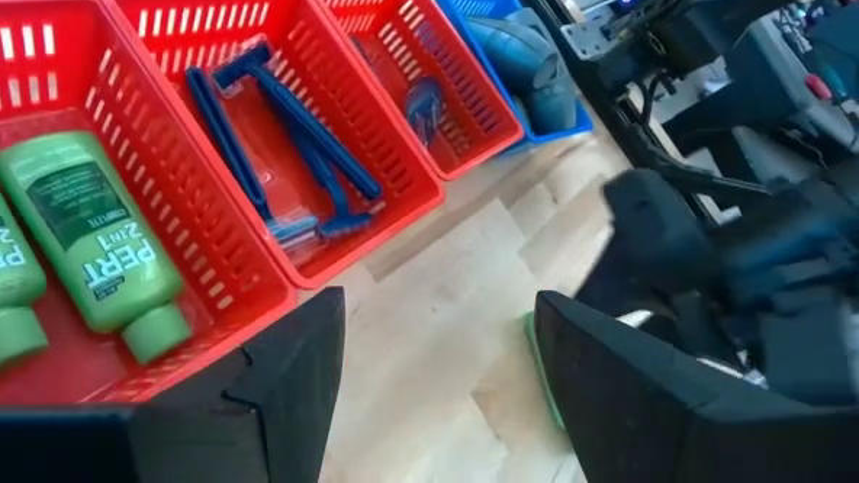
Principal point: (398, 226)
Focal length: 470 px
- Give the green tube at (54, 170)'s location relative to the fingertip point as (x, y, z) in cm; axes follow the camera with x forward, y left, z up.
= (6.8, 14.1, 4.1)
